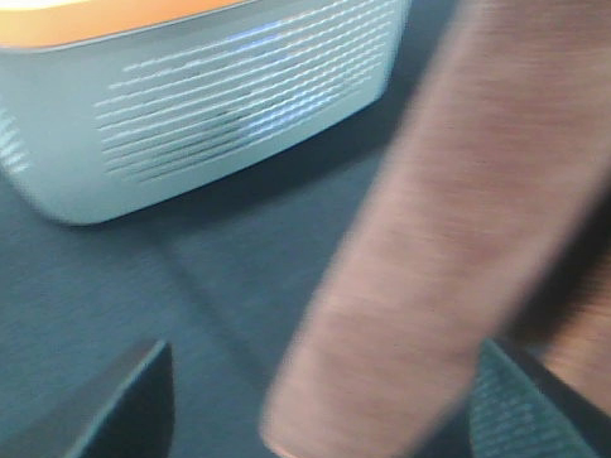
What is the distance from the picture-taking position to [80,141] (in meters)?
0.395

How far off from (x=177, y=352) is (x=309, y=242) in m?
0.126

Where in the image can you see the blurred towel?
[486, 193]

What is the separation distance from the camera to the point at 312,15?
41.7cm

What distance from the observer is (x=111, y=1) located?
0.323 metres

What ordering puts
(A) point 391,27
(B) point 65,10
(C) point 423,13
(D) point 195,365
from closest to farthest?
(B) point 65,10 < (D) point 195,365 < (A) point 391,27 < (C) point 423,13

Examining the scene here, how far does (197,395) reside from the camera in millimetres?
391

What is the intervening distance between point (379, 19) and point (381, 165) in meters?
0.119

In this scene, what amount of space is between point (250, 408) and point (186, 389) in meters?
0.041

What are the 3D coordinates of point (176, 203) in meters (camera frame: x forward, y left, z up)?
(0.478, 0.097, 0.019)

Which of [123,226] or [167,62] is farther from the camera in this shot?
[123,226]

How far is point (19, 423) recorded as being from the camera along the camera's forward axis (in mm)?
371

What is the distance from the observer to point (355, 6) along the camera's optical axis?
43.8 cm

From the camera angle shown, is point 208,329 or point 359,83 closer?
point 208,329

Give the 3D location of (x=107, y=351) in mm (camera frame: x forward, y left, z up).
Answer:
(401, 123, -76)

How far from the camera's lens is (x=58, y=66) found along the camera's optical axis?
13.45 inches

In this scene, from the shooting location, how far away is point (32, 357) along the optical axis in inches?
15.52

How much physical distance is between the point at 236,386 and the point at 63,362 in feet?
0.348
